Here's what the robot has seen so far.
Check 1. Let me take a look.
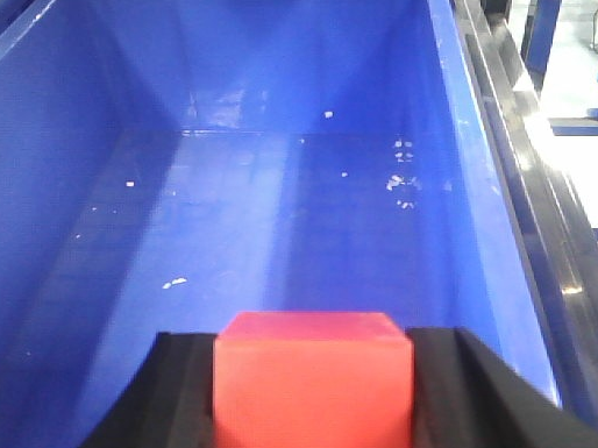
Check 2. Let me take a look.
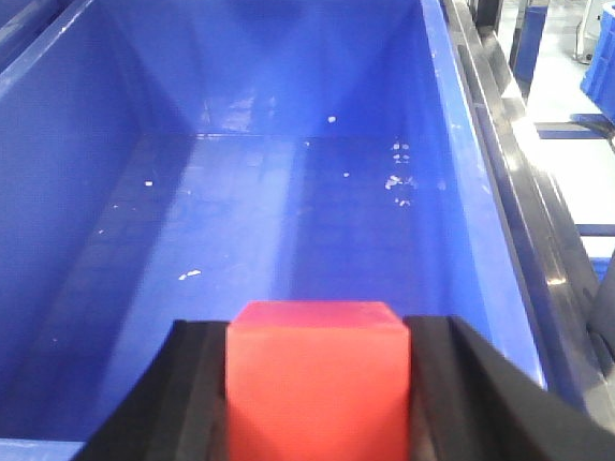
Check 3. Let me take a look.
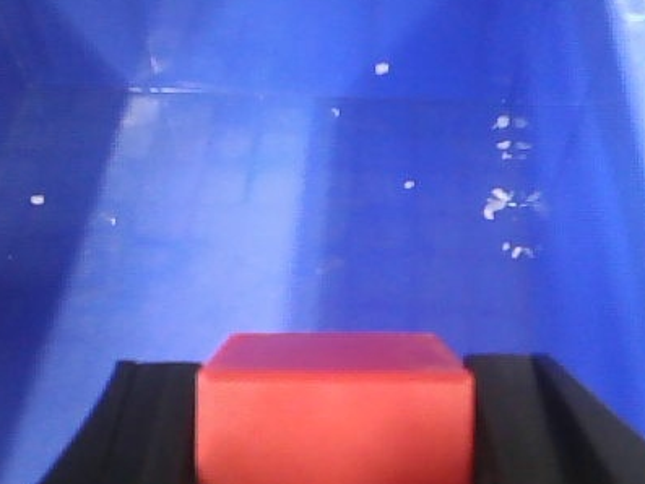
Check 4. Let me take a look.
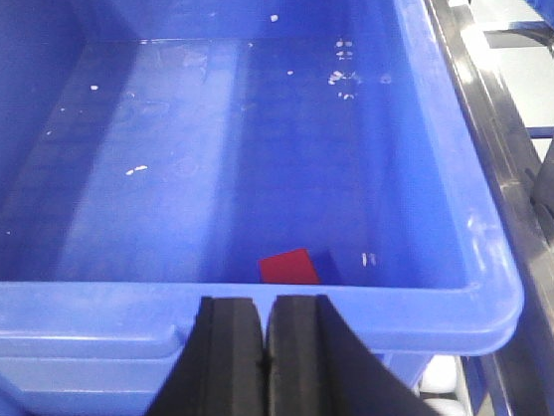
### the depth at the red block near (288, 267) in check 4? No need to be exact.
Around 34 cm.

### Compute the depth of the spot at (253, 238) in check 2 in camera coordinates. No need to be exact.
Somewhere near 51 cm.

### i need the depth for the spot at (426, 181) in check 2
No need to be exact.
I'd estimate 46 cm.

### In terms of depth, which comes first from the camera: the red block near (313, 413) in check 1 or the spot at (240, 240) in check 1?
The red block near (313, 413) in check 1, I think.

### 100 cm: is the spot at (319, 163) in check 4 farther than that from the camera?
No

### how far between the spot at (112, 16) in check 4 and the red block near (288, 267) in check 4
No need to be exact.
Best guess: 40 cm.

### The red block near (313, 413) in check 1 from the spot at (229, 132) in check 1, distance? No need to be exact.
approx 56 cm

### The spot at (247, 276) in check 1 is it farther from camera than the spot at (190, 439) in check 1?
Yes

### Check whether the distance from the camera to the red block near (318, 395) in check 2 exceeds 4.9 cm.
Yes

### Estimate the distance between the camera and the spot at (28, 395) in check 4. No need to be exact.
Roughly 27 cm.

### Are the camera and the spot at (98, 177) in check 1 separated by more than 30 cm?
Yes

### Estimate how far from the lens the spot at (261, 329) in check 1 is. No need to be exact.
It's about 10 cm away.

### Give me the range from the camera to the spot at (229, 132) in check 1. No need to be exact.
63 cm from the camera.

